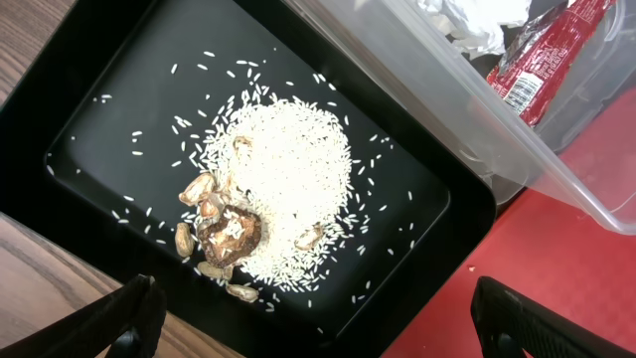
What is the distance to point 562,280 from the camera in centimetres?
27.5

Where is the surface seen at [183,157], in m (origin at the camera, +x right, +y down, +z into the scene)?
(-0.092, -0.015, 0.218)

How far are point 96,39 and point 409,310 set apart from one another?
26.3 centimetres

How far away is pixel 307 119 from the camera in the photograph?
0.223 meters

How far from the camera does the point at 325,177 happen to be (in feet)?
0.756

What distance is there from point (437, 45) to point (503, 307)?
0.097 meters

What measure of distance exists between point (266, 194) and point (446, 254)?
0.134 meters

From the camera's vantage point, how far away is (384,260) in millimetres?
251

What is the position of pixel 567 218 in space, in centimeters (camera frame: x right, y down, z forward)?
(20.6, 3.1, 26.4)

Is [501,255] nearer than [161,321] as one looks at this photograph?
No

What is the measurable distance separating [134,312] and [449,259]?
0.657ft

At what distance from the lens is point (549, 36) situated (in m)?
0.216

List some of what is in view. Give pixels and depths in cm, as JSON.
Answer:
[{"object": "black tray", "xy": [99, 89], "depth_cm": 20.5}]

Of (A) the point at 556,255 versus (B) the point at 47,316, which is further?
(A) the point at 556,255

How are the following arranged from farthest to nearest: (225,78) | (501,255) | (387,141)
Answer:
1. (501,255)
2. (387,141)
3. (225,78)

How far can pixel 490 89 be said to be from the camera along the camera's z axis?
130mm

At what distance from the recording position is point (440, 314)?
0.873 ft

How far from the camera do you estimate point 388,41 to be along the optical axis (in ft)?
0.639
